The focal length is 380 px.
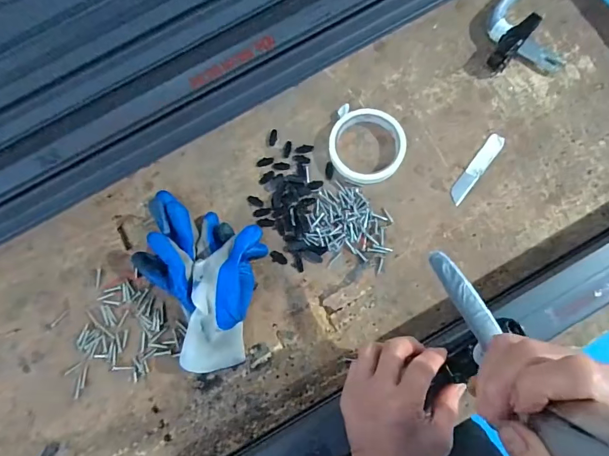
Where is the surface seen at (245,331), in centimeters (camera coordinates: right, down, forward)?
(-7.1, 12.4, 46.0)

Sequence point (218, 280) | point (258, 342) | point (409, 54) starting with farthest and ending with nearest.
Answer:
1. point (409, 54)
2. point (258, 342)
3. point (218, 280)

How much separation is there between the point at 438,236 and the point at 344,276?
125 mm

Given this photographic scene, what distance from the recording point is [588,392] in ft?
0.65

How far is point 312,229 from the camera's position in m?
0.47

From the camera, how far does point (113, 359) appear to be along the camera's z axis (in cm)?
45.6

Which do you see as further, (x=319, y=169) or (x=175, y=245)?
(x=319, y=169)

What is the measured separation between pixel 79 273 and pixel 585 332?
0.62m

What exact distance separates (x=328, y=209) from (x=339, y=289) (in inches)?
3.93

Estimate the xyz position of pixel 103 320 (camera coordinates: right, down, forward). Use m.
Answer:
(-0.243, 0.112, 0.464)

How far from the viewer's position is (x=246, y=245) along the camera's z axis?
41.2 centimetres

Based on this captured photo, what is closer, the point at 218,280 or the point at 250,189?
the point at 218,280

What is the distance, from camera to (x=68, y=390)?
0.45m

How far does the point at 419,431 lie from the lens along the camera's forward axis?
1.049 feet

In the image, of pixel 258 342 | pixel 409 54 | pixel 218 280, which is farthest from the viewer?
pixel 409 54

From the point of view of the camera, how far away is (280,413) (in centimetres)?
44.6

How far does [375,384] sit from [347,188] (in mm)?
236

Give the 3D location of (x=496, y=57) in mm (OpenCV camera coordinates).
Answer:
(244, -217, 487)

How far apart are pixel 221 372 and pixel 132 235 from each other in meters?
0.21

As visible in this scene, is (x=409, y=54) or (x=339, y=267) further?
(x=409, y=54)

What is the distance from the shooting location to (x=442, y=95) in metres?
0.51

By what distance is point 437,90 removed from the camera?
50.7 centimetres

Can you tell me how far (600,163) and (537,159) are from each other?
77 mm
